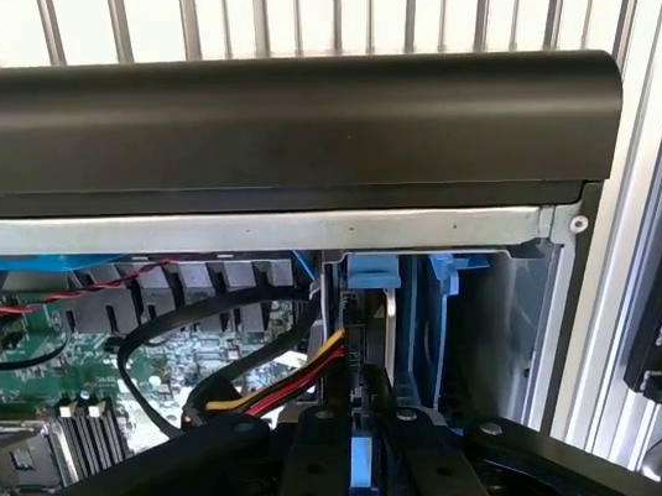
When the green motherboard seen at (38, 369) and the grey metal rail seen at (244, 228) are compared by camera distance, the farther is the green motherboard.
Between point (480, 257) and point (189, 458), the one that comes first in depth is point (189, 458).
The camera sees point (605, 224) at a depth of 12.5 inches.
